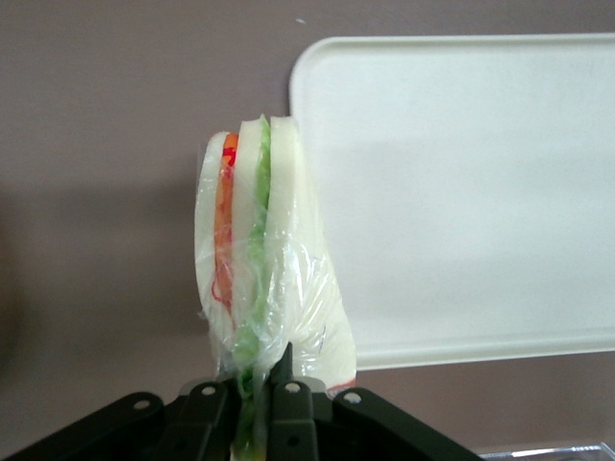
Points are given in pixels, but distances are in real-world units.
> How far off is point x=276, y=433 from point x=184, y=340? A rough figure will do. Tell me briefly.
Just about 26 centimeters.
> 50 centimeters: is point x=476, y=81 farther than that from the camera? Reply YES or NO.
NO.
> What's the distance between point x=276, y=163 and point x=272, y=13? A rough figure will do. Answer in a sentence.
It comes to 16 centimeters.
> Could you estimate how far point x=272, y=13 is from the camera? A rough figure will do. Tell me briefly.
Around 26 centimeters.
> Estimate how far from the lens point x=276, y=433 is. A rough figure will do. Tell me briefly.
Approximately 9 centimeters.
> In three-dimensional space, how far apart are point x=344, y=404 and point x=476, y=81? A rough figure will do. Answer in a sentence.
It comes to 27 centimeters.
> Along the viewing direction, how far away is point x=184, y=340? A rough figure will do. Answer in a sentence.
I'd estimate 32 centimeters.
